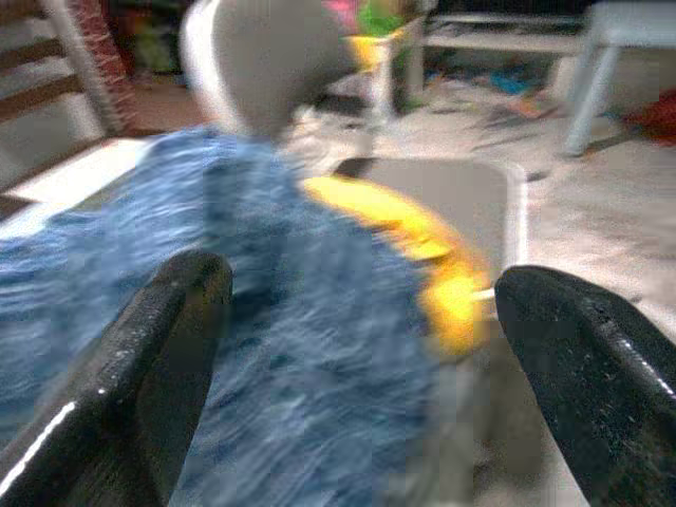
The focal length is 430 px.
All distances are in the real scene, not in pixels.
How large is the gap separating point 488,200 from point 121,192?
669 millimetres

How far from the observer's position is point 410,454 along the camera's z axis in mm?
229

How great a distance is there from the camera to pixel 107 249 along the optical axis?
0.720 ft

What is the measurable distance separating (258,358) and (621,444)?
19.4 centimetres

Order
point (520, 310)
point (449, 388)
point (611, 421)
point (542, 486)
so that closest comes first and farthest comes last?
point (611, 421) < point (520, 310) < point (449, 388) < point (542, 486)

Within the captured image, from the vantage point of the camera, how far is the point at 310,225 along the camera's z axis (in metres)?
0.23

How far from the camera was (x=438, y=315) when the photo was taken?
306 mm

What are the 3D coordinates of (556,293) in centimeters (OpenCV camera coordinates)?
(4.0, 0.7, 8.0)

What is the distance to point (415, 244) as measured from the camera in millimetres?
314

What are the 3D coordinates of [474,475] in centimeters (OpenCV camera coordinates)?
(25.6, 42.6, 82.3)

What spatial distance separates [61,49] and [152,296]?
3.917 feet

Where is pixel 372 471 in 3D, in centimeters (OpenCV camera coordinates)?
(1.6, 11.1, 21.9)

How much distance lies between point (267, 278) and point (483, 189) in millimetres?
673

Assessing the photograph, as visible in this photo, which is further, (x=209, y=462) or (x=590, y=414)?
(x=209, y=462)

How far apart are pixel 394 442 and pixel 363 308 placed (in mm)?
71

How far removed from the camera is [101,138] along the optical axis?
1024 millimetres

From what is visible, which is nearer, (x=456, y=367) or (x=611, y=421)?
(x=611, y=421)

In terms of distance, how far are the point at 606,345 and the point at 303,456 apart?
0.19 m

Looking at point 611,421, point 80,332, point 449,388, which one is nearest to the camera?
point 611,421

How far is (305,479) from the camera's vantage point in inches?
8.52

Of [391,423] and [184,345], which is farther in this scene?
[391,423]

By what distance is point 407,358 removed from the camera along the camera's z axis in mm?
235

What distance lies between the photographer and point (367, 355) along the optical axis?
0.23 m
